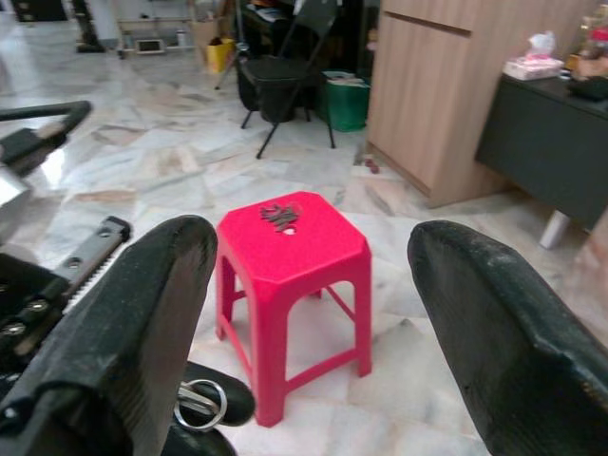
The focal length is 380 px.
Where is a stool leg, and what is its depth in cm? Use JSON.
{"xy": [269, 325], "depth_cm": 74.1}
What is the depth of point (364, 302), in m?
0.858
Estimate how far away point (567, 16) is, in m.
1.319
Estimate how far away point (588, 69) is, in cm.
128.1
